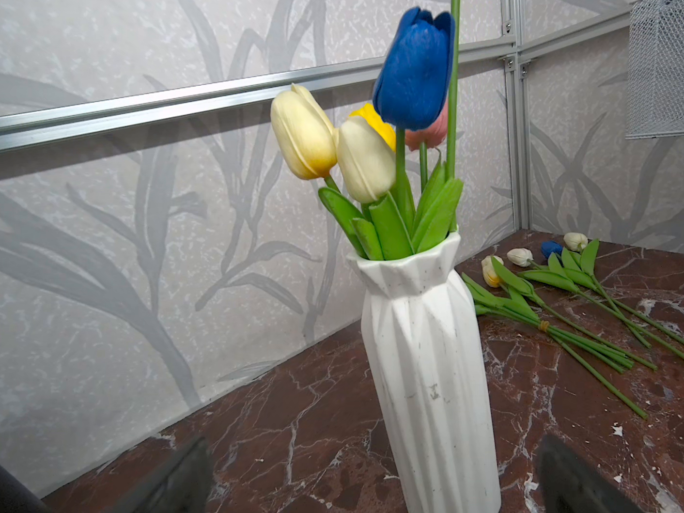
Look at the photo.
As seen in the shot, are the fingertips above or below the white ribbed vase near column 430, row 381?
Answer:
below
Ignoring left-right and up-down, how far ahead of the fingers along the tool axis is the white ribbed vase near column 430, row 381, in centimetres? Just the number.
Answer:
8.9
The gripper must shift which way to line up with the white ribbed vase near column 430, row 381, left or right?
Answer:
right
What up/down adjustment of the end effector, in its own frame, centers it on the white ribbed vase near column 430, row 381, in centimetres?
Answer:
6.1 down
